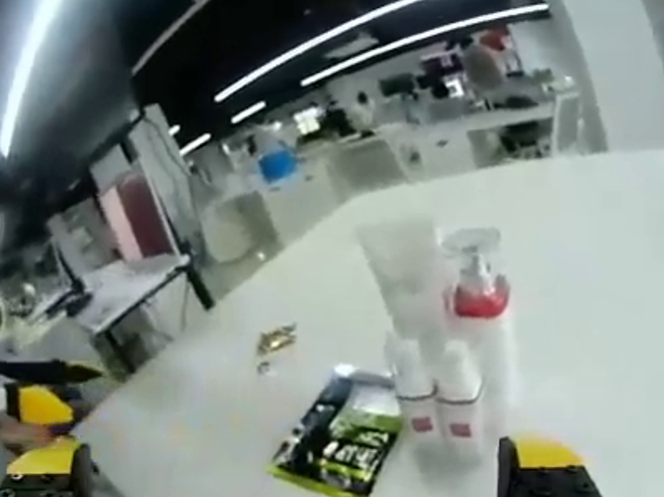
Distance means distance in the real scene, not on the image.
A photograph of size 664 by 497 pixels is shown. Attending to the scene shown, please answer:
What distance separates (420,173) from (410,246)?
236.4cm

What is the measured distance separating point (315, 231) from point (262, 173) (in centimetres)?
245.1

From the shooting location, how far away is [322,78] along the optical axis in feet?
15.104

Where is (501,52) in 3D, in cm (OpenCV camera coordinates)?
(225.4, -260.5, 370.6)

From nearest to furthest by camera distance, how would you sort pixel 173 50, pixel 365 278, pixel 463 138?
1. pixel 365 278
2. pixel 463 138
3. pixel 173 50

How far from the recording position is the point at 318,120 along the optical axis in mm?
4829

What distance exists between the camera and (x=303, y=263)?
830 millimetres

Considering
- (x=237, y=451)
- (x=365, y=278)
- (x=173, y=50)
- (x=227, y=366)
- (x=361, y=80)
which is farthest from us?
(x=361, y=80)

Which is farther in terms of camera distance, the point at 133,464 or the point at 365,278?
the point at 365,278

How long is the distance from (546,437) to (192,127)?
5.399m

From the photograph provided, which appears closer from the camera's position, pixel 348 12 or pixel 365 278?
pixel 365 278

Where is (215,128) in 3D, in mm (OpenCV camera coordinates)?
(-1650, -1797, 4774)

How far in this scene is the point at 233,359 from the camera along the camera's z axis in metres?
0.524

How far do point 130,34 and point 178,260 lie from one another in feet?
10.561

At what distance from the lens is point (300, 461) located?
0.290 meters

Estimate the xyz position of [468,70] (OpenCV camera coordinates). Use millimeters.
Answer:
(1742, -2259, 3798)

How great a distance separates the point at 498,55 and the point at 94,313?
193.80 inches

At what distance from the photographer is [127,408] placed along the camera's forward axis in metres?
0.480

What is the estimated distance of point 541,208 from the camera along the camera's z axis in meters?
0.626

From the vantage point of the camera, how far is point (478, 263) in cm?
21.8

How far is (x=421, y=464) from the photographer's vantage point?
24.7 cm

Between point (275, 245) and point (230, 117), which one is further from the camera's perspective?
point (230, 117)

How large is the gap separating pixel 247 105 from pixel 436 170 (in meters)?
3.371
